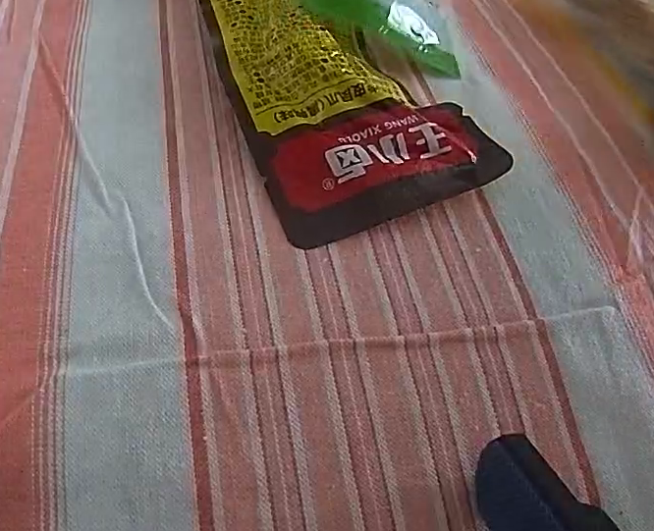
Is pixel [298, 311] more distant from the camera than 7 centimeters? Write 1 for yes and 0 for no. 1
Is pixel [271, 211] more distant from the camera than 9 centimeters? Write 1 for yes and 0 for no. 1
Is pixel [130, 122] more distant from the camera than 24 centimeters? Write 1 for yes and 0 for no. 0
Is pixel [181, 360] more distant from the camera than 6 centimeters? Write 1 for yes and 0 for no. 1
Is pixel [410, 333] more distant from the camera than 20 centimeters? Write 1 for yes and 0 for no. 0
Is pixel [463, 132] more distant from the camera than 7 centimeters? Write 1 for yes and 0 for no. 1
